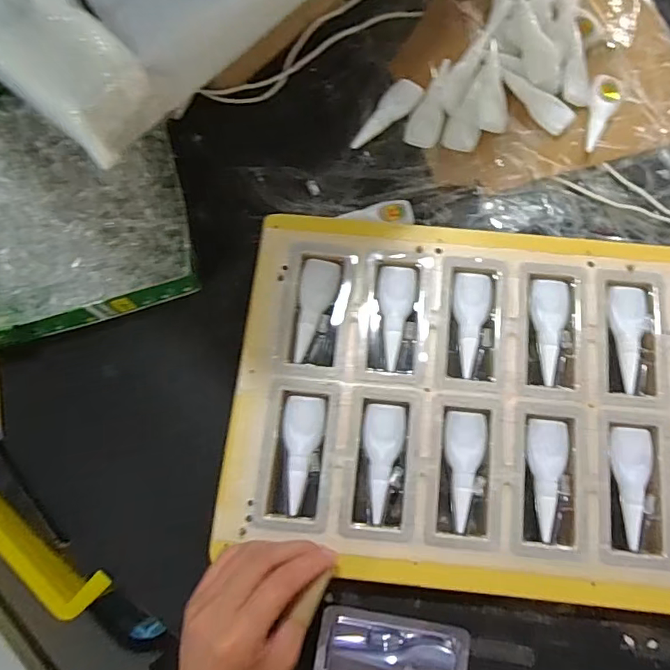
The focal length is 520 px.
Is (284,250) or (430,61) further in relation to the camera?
(430,61)

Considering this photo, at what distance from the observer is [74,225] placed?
47.3 centimetres

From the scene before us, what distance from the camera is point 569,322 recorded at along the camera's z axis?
397 mm

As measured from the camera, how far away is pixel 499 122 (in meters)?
0.470

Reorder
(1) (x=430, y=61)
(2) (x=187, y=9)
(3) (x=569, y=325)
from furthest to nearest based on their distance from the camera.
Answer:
(1) (x=430, y=61) → (3) (x=569, y=325) → (2) (x=187, y=9)

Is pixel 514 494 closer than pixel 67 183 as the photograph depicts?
Yes

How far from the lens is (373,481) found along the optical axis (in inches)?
15.00

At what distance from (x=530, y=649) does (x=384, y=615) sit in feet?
0.373

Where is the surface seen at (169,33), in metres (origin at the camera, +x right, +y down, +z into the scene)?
(-0.105, -0.193, 0.343)

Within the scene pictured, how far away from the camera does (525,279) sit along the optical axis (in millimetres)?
408

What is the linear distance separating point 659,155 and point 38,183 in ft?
1.868

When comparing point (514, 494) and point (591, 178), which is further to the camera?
point (591, 178)

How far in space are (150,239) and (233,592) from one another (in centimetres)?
30.4

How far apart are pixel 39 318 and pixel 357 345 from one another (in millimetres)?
280

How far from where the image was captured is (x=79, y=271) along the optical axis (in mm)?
459

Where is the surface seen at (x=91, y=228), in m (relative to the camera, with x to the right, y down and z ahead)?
(-0.213, -0.094, 0.473)

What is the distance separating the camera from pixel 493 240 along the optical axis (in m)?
0.419

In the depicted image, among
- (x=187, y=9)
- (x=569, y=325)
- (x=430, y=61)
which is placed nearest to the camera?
(x=187, y=9)

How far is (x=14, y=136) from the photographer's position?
50.3 centimetres

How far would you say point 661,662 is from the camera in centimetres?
35.9

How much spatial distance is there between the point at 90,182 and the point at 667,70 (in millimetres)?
554

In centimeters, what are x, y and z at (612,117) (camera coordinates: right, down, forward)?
(26.0, -20.3, 46.9)

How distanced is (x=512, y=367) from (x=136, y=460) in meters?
0.449
